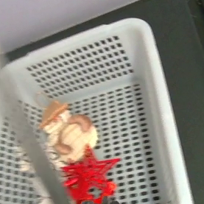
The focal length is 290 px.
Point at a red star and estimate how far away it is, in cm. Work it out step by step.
Position in the image: (88, 177)
Endpoints: (65, 173), (111, 180)
Apparent size = √((111 - 65)² + (180 - 173)²) = 47 px
Actual size ≈ 7.1 cm
Depth = focal length × actual size / apparent size = 290 × 7.1 / 47 = 43.8 cm
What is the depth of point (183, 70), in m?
0.473
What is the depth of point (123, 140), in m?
0.454
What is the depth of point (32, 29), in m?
0.697
